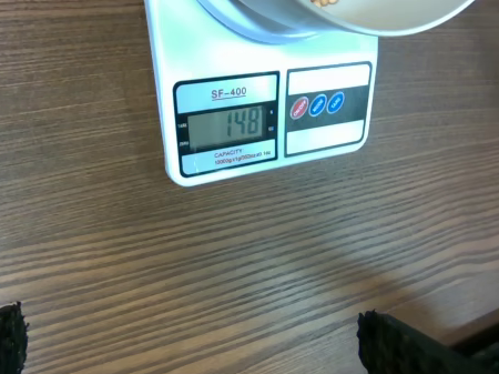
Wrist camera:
Input: Am I to the right of the display at pixel column 219, row 128, meaning I should slide left?
Output: No.
Input: Where's the scale at pixel column 265, row 83 relative to you, gripper frame, all three ways?
Output: I'd say 3.8cm right, 4.0cm up and 15.2cm forward.
Input: How much does the wrist need to advance for the fingertips to be even with the display at pixel column 219, row 128?
Output: Around 13.9cm forward.
Input: Please tell me if, in the camera image, the end effector must shift up or down to be aimed at the display at pixel column 219, row 128.
Output: Shift up, then it points at the display at pixel column 219, row 128.
